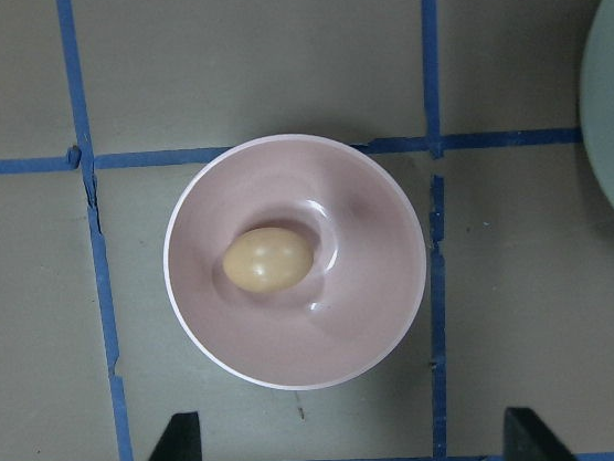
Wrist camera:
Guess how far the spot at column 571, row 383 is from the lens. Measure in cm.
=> 36.2 centimeters.
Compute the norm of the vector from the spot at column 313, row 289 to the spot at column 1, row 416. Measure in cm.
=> 26.0 centimeters.
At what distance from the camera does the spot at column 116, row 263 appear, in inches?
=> 14.2 inches.
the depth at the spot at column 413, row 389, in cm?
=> 36.8 centimeters.
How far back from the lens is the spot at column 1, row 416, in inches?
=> 15.2 inches.
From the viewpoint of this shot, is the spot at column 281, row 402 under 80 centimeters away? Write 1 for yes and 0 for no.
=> 1
